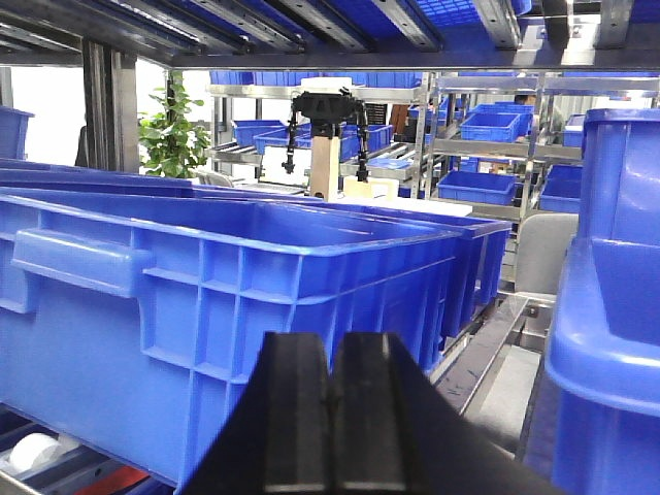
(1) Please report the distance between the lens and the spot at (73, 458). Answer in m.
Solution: ~0.384 metres
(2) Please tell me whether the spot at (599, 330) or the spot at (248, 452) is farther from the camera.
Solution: The spot at (599, 330)
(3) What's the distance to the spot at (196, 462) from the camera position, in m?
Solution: ~0.309 metres
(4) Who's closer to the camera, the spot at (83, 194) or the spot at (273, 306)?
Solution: The spot at (273, 306)
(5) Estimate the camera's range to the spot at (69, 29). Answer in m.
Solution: ~1.040 metres
